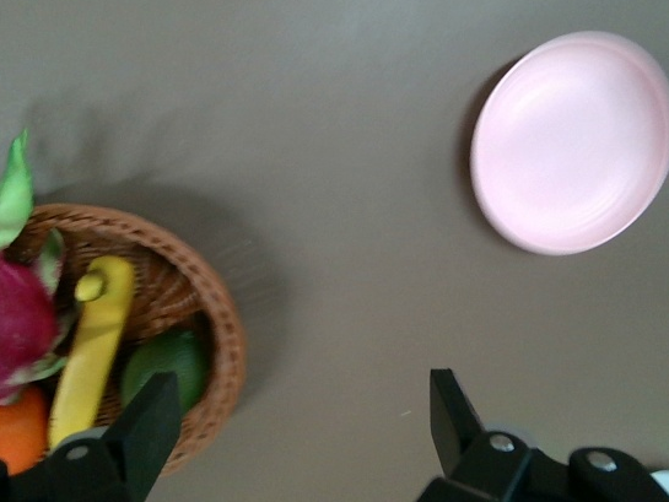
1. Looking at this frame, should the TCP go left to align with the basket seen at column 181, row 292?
Yes.
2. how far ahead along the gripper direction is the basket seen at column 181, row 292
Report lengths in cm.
Around 24.7 centimeters to go.
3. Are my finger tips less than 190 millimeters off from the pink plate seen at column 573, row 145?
No.
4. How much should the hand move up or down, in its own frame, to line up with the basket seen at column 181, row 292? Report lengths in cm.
It's 4.1 centimeters down.
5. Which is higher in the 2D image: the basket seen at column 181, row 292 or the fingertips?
In the 2D image, the basket seen at column 181, row 292 appears higher than the fingertips.
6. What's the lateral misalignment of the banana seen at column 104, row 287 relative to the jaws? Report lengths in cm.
14.5 centimeters to the left or so.
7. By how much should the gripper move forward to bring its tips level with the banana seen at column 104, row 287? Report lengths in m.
Approx. 0.159 meters.
